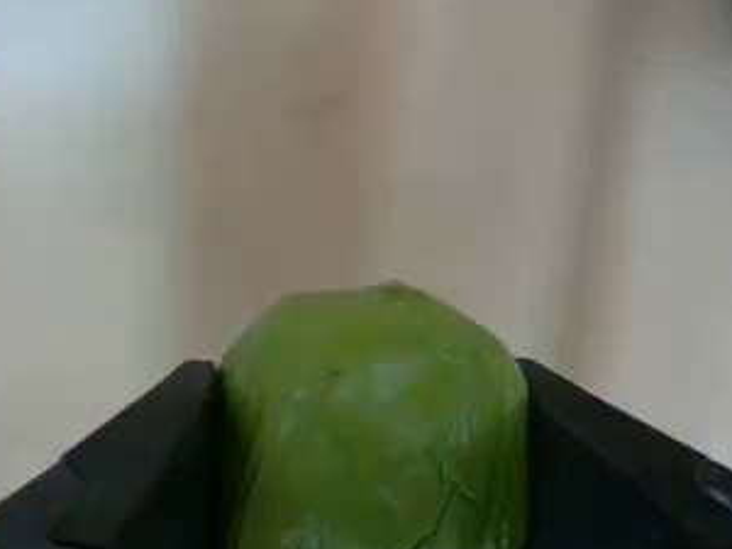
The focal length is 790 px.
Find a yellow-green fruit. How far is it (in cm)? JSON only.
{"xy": [374, 386], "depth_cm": 8.6}
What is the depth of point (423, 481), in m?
0.085
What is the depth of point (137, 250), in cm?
18.2
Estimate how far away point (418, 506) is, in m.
0.086
